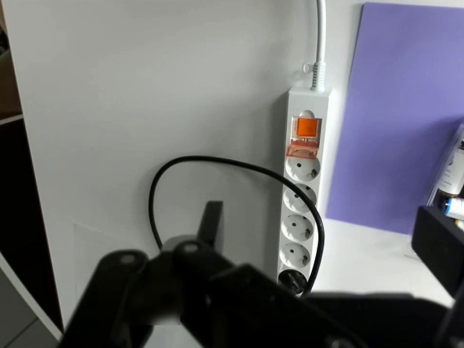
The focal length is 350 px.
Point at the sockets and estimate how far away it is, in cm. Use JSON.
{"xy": [297, 228], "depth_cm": 46.1}
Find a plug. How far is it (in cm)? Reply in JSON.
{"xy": [292, 281], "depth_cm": 49.5}
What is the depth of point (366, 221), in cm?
45.9
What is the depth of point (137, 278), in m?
0.100
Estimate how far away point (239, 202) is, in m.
0.503
